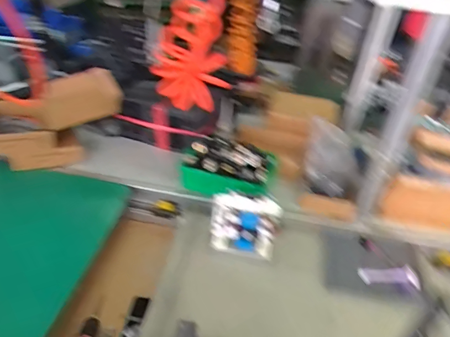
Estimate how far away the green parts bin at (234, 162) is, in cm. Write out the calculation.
Opposite edges: (182, 159), (271, 180)
Actual span ≈ 24.3 cm
Apparent span = √((271 - 182)² + (180 - 159)²) = 91 px
Focal length ≈ 380 px
Depth = focal length × actual span / apparent span = 380 × 24.3 / 91 = 101.5 cm
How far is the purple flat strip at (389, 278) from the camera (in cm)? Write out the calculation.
Opposite edges: (357, 272), (418, 278)
Actual span ≈ 13.1 cm
Apparent span = √((418 - 357)² + (278 - 272)²) = 61 px
Depth = focal length × actual span / apparent span = 380 × 13.1 / 61 = 81.6 cm
